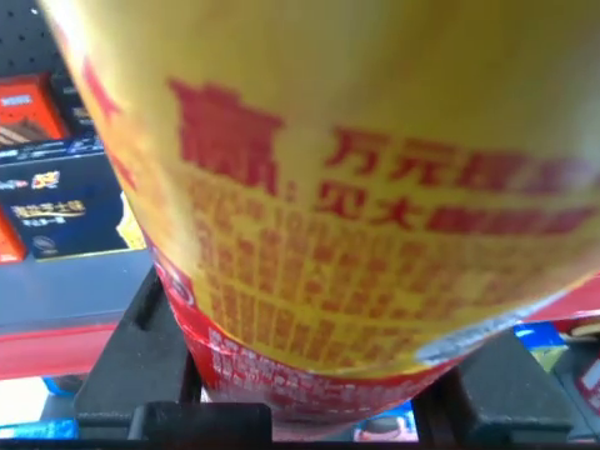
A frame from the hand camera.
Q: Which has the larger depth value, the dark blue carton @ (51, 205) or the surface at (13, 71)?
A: surface at (13, 71)
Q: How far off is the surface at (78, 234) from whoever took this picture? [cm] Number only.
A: 33.7
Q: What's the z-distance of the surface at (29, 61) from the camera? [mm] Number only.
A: 429
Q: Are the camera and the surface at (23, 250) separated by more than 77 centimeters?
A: No.
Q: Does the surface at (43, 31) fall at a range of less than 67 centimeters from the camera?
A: Yes.
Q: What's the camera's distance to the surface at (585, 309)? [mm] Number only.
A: 357
